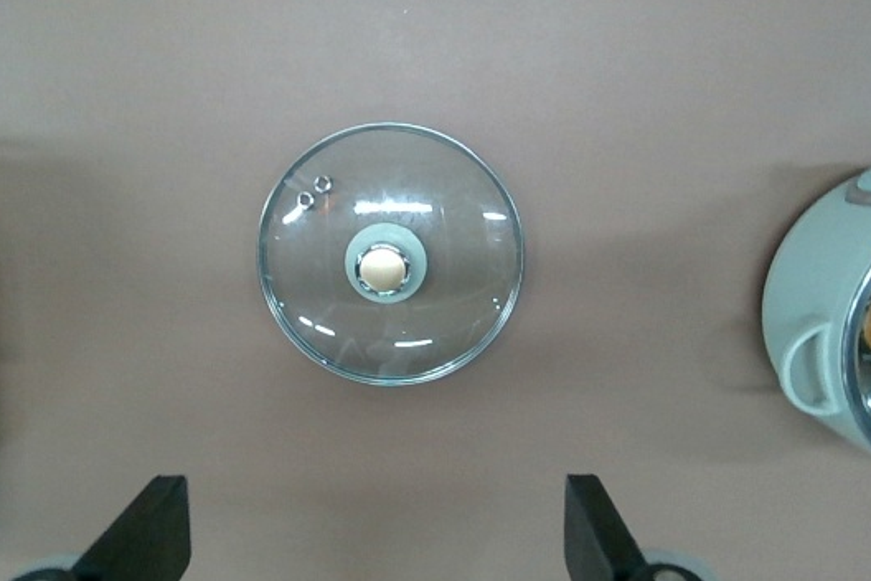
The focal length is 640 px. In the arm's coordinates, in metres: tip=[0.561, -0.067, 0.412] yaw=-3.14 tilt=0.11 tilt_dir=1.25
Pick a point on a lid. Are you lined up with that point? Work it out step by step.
Lid: pixel (390, 258)
Going straight down, the gripper lands at: (423, 227)
Gap right in the image ≈ -0.028 m
Gap up in the image ≈ -0.019 m
Image right, in the arm's axes = (cos(yaw), sin(yaw)) = (cos(-3.14), sin(-3.14)) = (-1.000, -0.002)
Image up, in the arm's axes = (-sin(yaw), cos(yaw)) = (0.002, -1.000)
Move = gap right · image right + gap up · image up = -0.028 · (-1.000, -0.002) + (-0.019) · (0.002, -1.000) = (0.028, 0.019) m
Goal = tip + move = (0.561, -0.067) + (0.028, 0.019) = (0.589, -0.048) m
Length of the move = √(0.028² + 0.019²) = 0.034 m
Lined up (within 0.02 m)? 0.034 ≥ 0.02, so no
